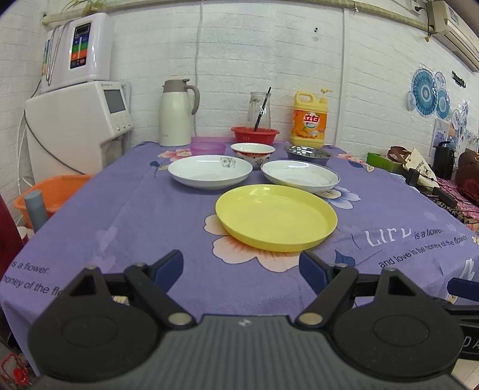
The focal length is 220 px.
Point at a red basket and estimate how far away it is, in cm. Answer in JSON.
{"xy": [263, 136], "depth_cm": 77.5}
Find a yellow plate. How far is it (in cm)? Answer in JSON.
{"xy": [277, 218], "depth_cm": 33.9}
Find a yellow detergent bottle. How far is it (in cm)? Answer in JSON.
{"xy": [308, 130], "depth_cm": 86.7}
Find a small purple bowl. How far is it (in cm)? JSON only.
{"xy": [198, 148], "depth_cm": 57.5}
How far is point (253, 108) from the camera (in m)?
0.75
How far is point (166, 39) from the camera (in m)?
0.72
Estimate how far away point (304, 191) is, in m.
0.39
